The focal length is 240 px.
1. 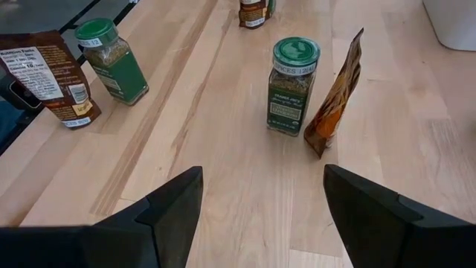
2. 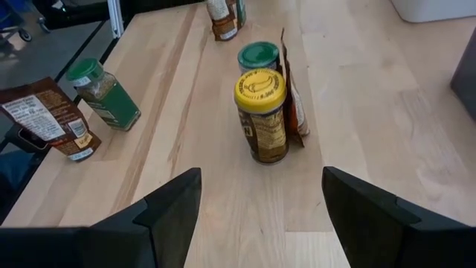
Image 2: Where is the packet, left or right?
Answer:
left
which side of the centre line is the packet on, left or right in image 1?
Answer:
left
